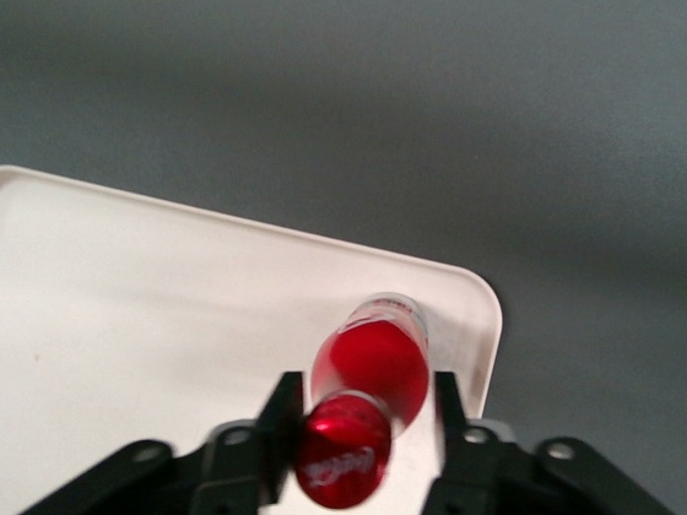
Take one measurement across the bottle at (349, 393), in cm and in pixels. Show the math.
Real size ≈ 4.3 cm
Edges: (310, 374), (410, 424)
Size in the image = sqrt((410 - 310)^2 + (424 - 374)^2) = 112 px
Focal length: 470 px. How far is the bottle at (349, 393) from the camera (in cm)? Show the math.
Distance = focal length * real size / size in the image = 470 * 4.3 / 112 = 18.0 cm
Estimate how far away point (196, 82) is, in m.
0.323
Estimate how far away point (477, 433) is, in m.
0.106
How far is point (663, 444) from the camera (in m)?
0.302
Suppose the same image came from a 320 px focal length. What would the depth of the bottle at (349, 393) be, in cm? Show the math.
Distance = focal length * real size / size in the image = 320 * 4.3 / 112 = 12.3 cm
